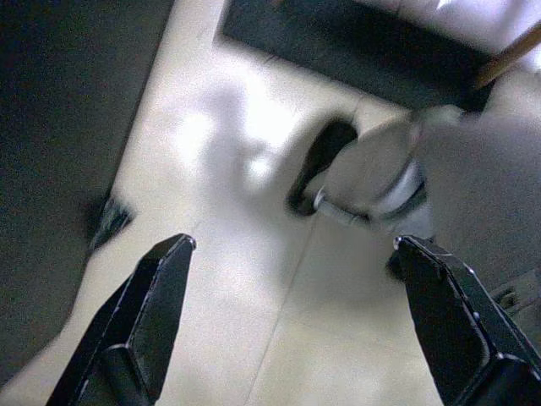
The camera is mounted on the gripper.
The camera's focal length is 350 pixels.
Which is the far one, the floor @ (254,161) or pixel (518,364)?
the floor @ (254,161)
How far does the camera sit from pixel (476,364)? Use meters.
0.070 meters
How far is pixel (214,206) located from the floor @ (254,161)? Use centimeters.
11.3 centimeters
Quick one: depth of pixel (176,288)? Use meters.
0.095 meters
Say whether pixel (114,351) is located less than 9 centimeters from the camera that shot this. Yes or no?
yes
